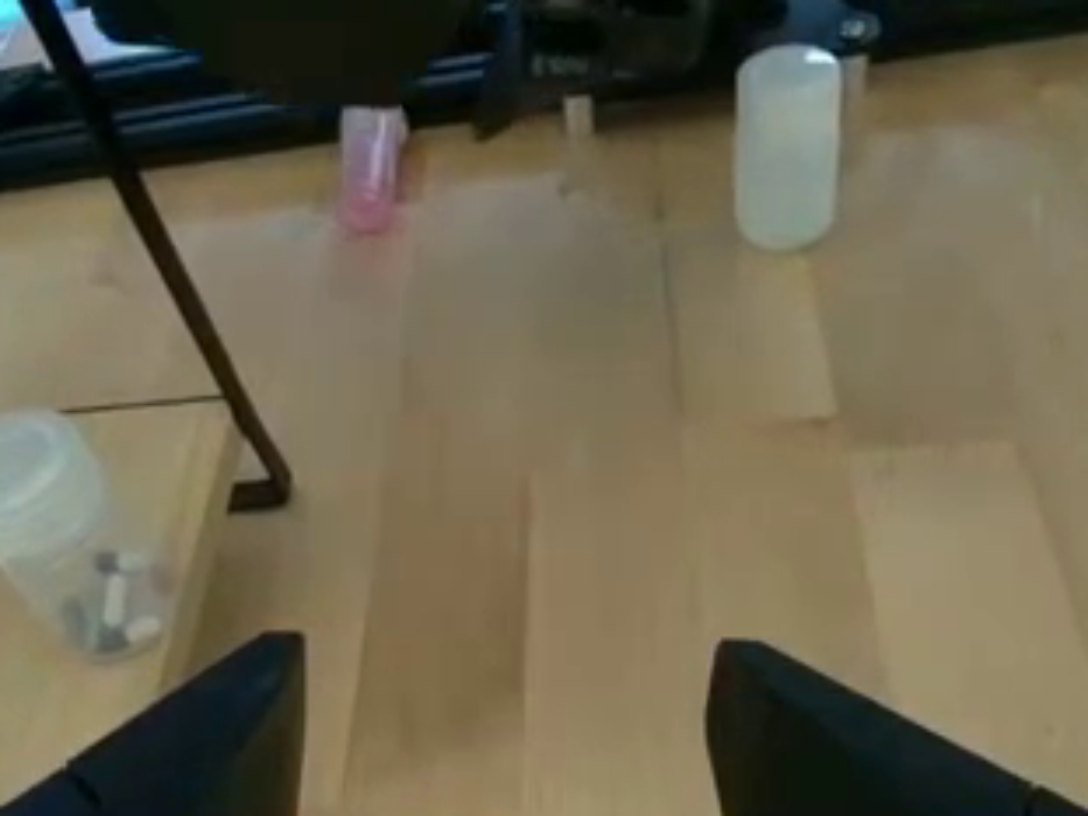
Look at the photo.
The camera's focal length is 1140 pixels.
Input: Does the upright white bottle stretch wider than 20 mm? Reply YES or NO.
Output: YES
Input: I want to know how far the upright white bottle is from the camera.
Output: 362 mm
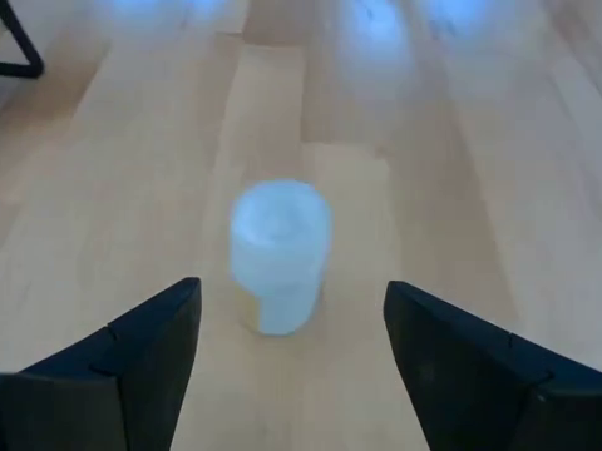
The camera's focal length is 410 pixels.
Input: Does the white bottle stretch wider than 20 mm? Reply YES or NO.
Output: YES
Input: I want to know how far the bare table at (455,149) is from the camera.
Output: 229 mm
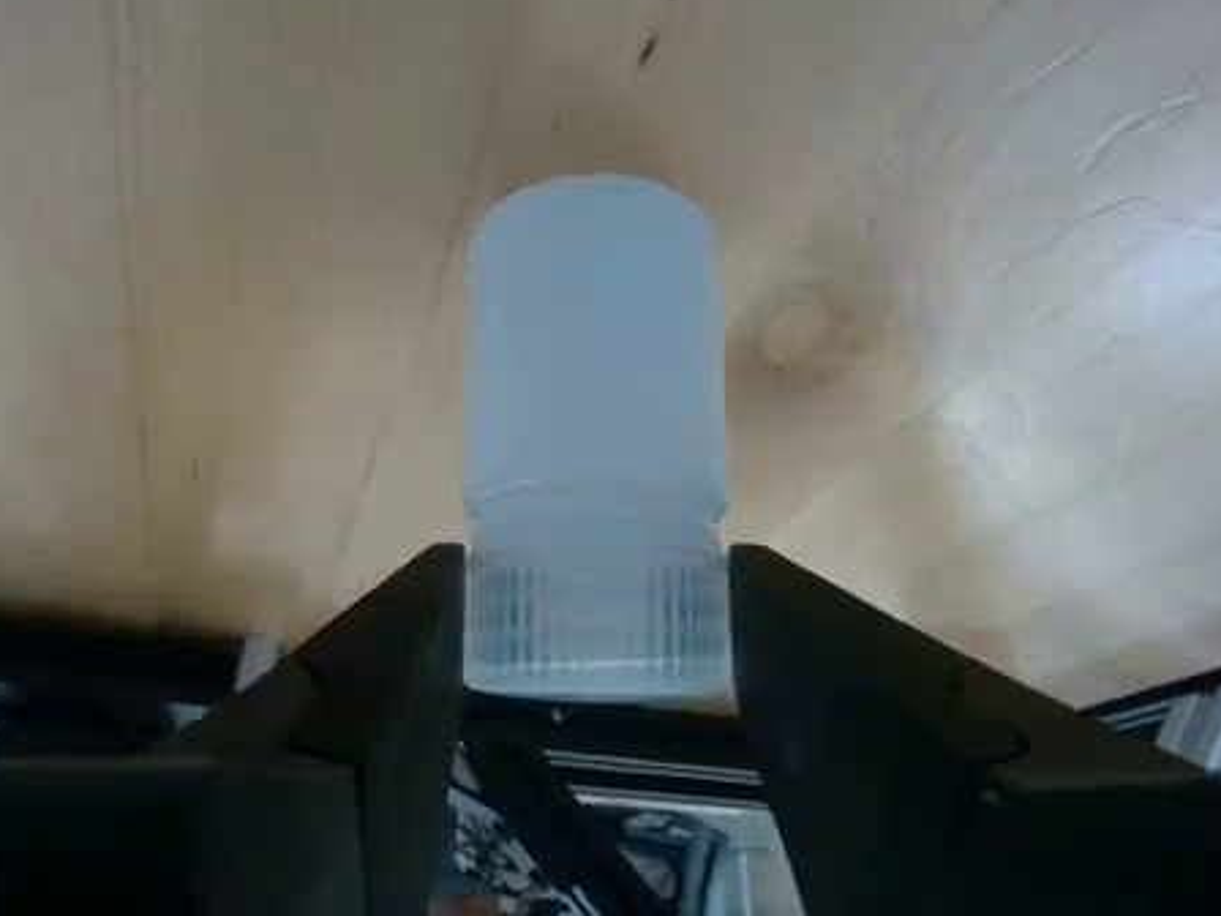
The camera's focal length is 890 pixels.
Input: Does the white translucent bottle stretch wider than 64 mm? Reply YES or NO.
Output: NO
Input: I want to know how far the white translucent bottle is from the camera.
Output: 99 mm
